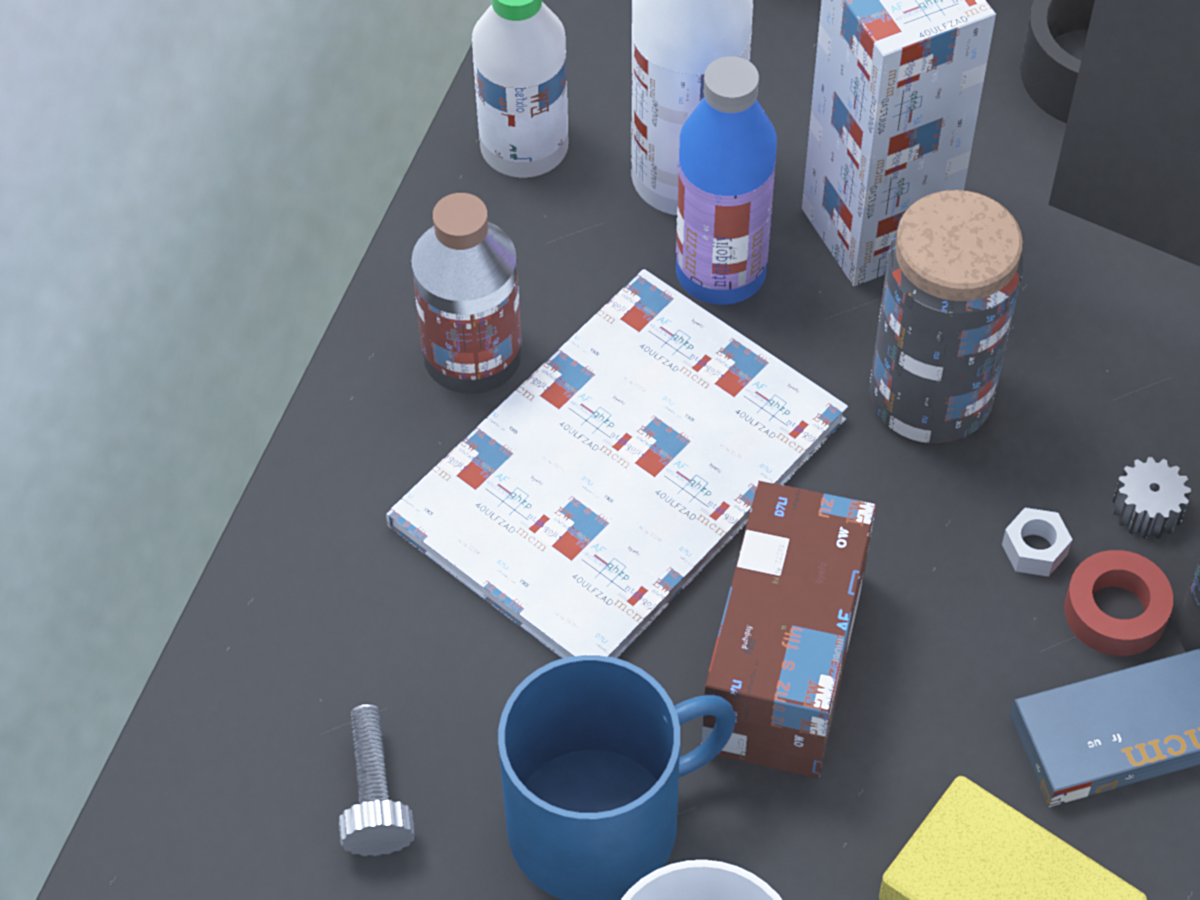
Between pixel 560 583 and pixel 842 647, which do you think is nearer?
pixel 842 647

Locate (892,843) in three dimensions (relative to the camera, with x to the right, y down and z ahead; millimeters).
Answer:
(154, 207, 1299)

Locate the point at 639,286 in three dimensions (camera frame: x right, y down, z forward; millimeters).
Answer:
(24, -98, 1482)

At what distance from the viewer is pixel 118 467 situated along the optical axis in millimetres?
1700

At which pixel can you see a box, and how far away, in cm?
(1113, 728), 131.1 cm

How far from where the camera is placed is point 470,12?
2196 mm

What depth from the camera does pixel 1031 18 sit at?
155.1 centimetres

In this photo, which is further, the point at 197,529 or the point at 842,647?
the point at 197,529

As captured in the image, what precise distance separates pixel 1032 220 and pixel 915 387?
7.67 inches

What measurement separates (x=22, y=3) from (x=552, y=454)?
1.276 ft

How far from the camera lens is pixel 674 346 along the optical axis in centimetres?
145.7

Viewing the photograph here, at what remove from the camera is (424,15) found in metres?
2.072

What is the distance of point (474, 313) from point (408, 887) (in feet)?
1.061

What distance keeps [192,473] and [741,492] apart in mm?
587

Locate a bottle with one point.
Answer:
[725,187]

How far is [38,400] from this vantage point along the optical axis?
154.2 centimetres

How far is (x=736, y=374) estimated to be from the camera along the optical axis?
144.6cm

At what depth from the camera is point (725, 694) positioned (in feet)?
4.153
